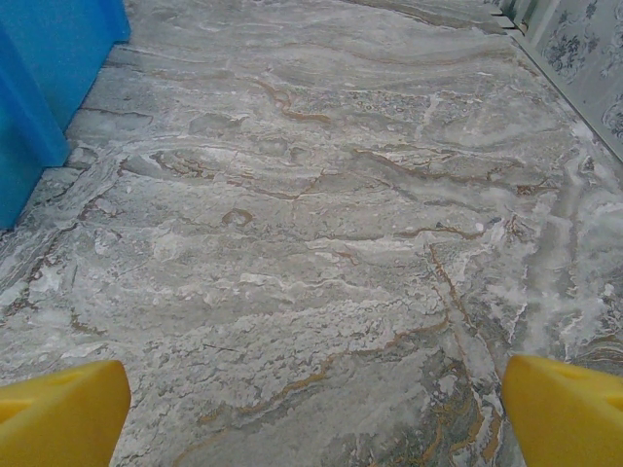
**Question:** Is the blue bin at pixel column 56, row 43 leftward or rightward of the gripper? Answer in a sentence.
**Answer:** Relative to the end effector, the blue bin at pixel column 56, row 43 falls on the left.

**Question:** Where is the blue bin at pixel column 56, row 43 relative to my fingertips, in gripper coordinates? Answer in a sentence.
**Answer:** The hand-frame displacement from the fingertips to the blue bin at pixel column 56, row 43 is 14.1 cm to the left, 7.9 cm up and 16.2 cm forward.

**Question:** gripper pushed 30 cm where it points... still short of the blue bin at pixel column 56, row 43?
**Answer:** No.

